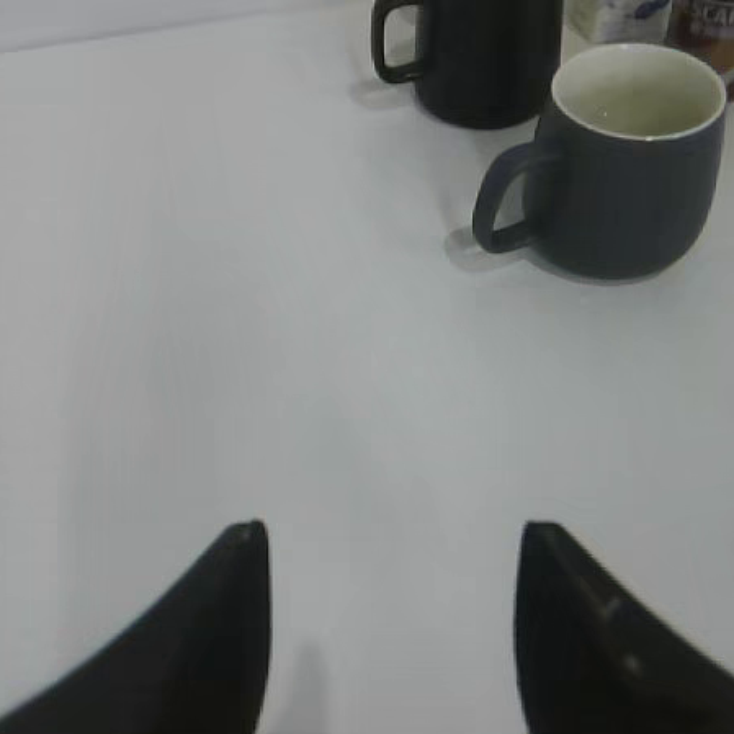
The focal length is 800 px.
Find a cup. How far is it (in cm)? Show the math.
Location: (620, 167)
Edge pixels: (575, 274), (635, 45)
Apparent span = √((635 − 575)² + (274 − 45)²) = 237 px
Real span ≈ 11.3 cm
Distance from the camera = focal length × real span ÷ apparent span = 800 × 11.3 ÷ 237 = 38.1 cm
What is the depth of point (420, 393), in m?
0.36
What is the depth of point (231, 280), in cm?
41.4
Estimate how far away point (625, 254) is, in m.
0.38
